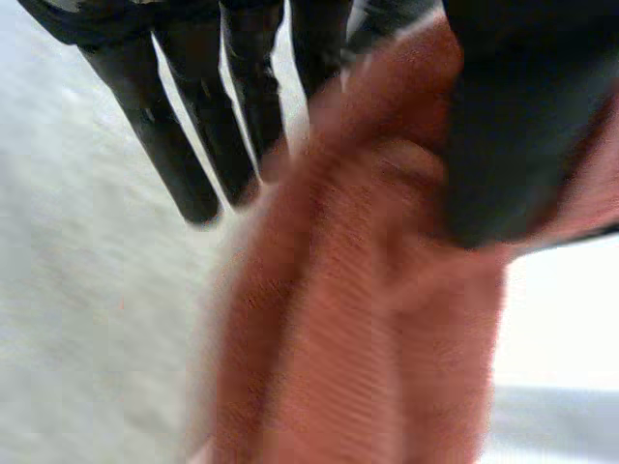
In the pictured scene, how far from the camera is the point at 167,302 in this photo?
2.072 feet

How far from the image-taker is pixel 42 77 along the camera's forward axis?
0.626m

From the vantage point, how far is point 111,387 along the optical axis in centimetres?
55.6

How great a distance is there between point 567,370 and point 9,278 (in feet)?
2.319

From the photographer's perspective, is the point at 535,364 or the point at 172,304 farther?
the point at 172,304

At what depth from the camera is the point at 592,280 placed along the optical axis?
1.715 ft

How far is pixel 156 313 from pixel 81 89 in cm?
40.9

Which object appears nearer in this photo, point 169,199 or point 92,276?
point 92,276

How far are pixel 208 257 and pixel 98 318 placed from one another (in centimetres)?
20.0

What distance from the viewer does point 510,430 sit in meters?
0.353

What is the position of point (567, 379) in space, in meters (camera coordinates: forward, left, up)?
(0.378, -0.258, -0.145)

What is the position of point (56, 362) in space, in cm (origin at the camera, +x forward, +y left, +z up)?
(53.0, 35.8, -17.9)

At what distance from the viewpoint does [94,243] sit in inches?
23.53

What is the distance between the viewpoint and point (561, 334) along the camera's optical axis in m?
0.449

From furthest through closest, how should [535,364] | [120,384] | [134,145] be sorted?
1. [134,145]
2. [120,384]
3. [535,364]

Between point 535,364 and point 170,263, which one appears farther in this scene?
point 170,263

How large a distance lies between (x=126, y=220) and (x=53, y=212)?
0.103 meters

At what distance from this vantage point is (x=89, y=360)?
1.809 feet

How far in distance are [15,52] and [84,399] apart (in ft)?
1.837

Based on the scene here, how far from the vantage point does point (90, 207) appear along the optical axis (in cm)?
60.9

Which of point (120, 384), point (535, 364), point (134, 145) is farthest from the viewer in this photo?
point (134, 145)

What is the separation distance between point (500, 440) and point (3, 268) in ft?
2.127

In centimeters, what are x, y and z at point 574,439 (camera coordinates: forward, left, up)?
(30.7, -21.5, -16.6)
